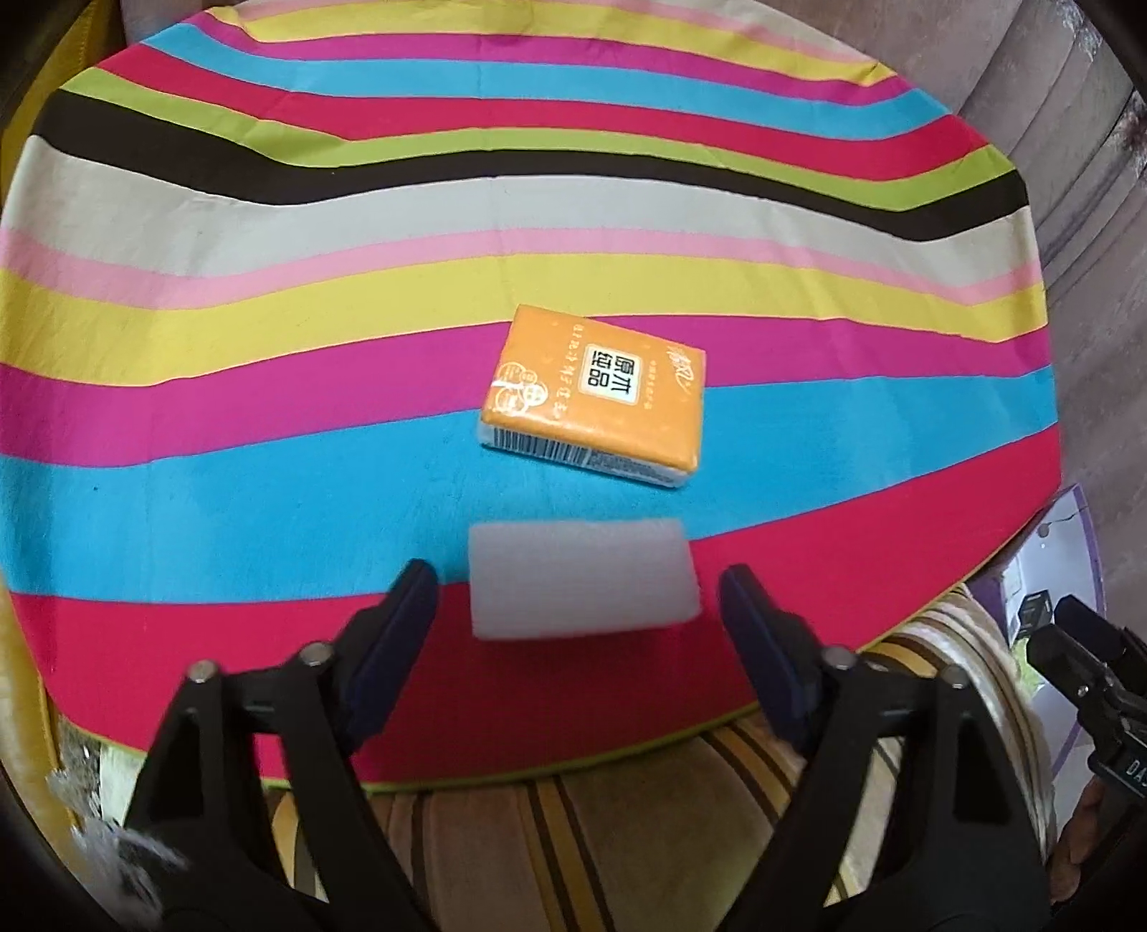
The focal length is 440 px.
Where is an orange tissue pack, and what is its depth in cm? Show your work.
Position in the image: (598, 405)
Edges: (499, 361), (702, 416)
Apparent size = √((702 − 499)² + (416 − 361)²) = 210 px
Actual size ≈ 7.1 cm
Depth = focal length × actual size ÷ apparent size = 440 × 7.1 ÷ 210 = 14.9 cm
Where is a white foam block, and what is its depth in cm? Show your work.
Position in the image: (581, 576)
Edges: (580, 521), (586, 636)
Apparent size = √((586 − 580)² + (636 − 521)²) = 115 px
Actual size ≈ 2.8 cm
Depth = focal length × actual size ÷ apparent size = 440 × 2.8 ÷ 115 = 10.7 cm
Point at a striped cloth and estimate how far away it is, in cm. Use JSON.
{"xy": [285, 445], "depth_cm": 14.6}
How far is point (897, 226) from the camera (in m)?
0.334
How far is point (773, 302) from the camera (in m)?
0.223
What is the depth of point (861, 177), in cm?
34.7
